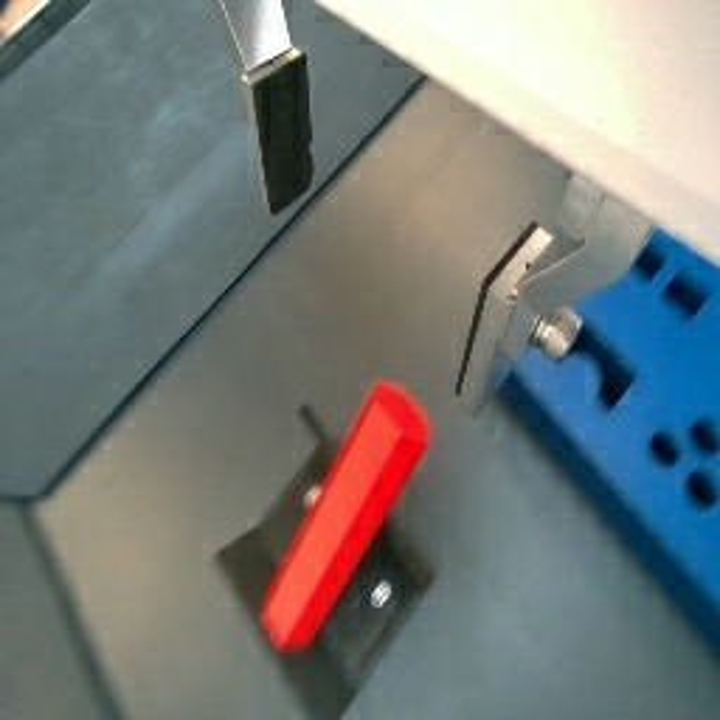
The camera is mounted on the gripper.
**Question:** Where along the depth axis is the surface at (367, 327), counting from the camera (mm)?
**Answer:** approximately 396mm

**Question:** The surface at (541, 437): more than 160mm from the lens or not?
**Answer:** yes

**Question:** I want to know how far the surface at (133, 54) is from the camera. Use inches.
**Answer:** approximately 14.5in

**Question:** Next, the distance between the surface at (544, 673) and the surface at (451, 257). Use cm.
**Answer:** approximately 25.9cm

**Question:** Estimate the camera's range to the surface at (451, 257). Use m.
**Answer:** approximately 0.404m

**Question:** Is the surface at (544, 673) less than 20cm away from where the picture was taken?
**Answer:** no

